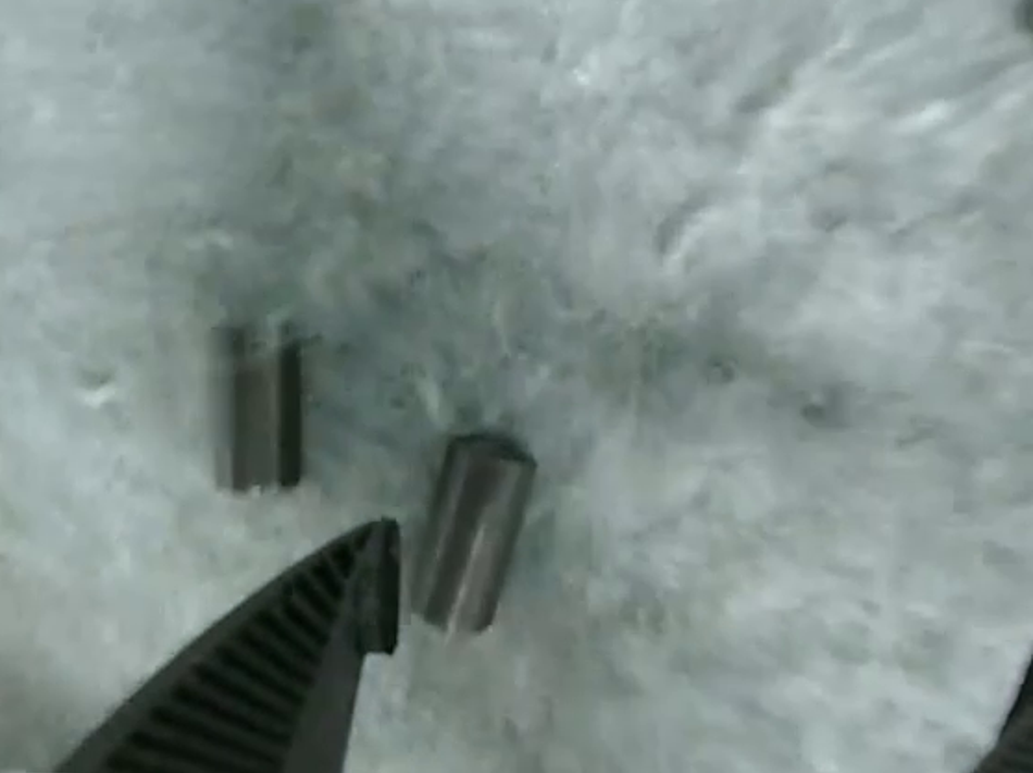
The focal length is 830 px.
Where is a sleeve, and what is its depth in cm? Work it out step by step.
Pixel: (472, 529)
Edges: (441, 628), (497, 432)
Size in the image = sqrt((497 - 441)^2 + (628 - 432)^2) = 204 px
True size: about 4.0 cm
Distance from the camera = focal length * true size / size in the image = 830 * 4.0 / 204 = 16.3 cm
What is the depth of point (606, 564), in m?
0.166
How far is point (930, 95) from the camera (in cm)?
14.6
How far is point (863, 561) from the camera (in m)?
0.152
